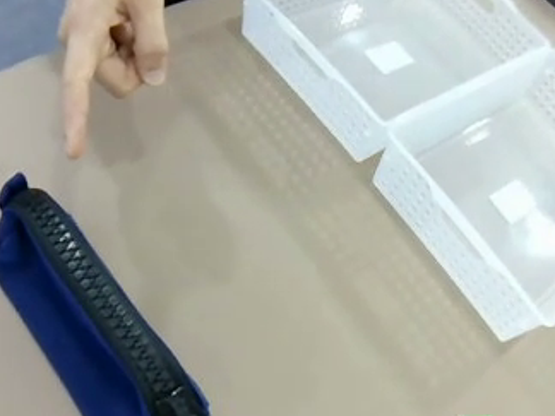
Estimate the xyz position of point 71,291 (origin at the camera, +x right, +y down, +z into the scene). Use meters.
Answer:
(-0.129, 0.051, 0.371)

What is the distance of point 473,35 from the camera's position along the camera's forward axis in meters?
0.719

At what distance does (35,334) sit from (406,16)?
55.4 centimetres

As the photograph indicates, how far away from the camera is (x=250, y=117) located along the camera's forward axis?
1.941ft

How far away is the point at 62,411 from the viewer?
0.415 metres

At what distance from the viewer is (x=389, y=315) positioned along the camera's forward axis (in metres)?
0.517

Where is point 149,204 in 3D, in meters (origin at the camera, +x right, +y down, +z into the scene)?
(-0.107, -0.004, 0.519)

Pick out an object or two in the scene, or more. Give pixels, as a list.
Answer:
- pouch [93, 331]

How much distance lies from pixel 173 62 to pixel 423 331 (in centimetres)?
35.0

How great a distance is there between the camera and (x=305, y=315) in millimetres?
499

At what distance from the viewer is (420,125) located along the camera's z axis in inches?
22.07

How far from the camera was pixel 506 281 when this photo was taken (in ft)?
1.567

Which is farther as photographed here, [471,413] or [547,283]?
[547,283]

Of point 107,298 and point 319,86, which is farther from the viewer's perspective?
point 319,86

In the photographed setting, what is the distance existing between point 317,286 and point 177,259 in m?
0.119

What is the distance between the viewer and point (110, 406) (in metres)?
0.402

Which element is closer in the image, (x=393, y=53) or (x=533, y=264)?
(x=533, y=264)

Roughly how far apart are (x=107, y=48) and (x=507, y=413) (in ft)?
1.451
